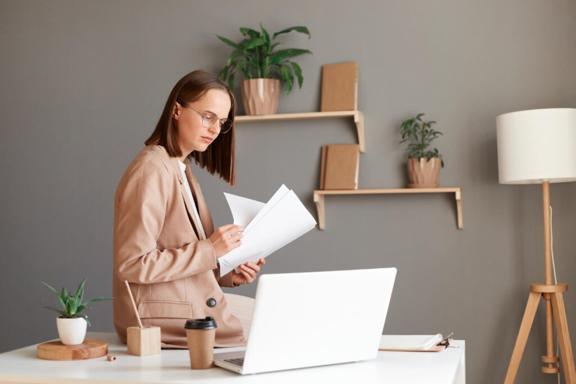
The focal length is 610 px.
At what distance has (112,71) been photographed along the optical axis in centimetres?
381

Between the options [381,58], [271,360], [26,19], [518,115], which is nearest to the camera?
[271,360]

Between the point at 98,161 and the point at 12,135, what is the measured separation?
66cm

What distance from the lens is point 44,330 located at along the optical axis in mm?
3877

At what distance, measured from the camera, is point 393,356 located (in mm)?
1467

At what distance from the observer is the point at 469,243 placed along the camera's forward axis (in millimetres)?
3203

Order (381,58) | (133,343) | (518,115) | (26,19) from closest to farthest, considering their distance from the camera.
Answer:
(133,343), (518,115), (381,58), (26,19)

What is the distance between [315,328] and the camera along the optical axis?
1.30 m

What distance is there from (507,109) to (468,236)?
0.69 m

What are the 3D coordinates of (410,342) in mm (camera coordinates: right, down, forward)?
(329, 402, 1636)

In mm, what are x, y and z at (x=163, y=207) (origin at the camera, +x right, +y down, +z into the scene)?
(-324, 41, 1597)

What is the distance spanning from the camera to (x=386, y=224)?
3328 millimetres

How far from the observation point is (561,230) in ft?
10.1

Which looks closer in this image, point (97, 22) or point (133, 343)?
point (133, 343)

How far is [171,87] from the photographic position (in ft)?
12.2

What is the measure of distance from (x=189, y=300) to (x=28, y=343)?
2.73m

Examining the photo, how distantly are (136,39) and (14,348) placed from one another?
2101 mm

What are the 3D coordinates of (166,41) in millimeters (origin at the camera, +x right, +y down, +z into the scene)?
(-741, -914, 3721)

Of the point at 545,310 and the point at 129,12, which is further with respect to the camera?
the point at 129,12

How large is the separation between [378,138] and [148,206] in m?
2.01

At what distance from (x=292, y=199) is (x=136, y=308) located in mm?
484

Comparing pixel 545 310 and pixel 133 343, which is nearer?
pixel 133 343

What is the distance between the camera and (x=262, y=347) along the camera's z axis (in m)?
1.24
